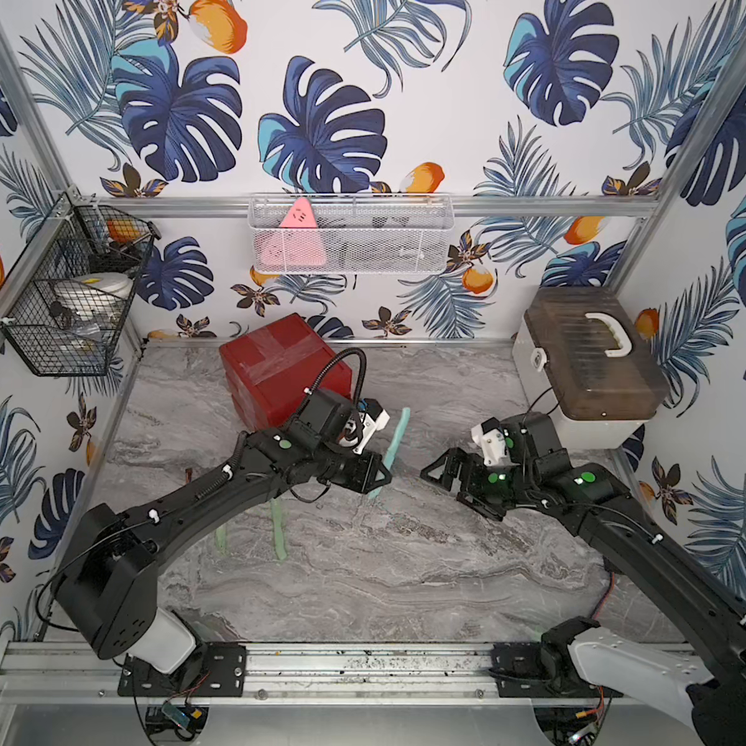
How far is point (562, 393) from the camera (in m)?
0.948
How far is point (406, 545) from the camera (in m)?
0.899
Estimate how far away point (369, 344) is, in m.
1.294
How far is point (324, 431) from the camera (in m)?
0.643
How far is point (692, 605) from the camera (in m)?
0.445
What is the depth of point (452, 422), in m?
1.083
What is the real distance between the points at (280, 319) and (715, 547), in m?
0.902
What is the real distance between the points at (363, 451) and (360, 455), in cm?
0.9
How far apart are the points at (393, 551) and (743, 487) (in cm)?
59.2
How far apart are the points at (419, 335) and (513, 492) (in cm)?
68.4
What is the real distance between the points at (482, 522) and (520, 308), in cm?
56.5
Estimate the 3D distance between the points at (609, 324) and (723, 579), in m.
0.510
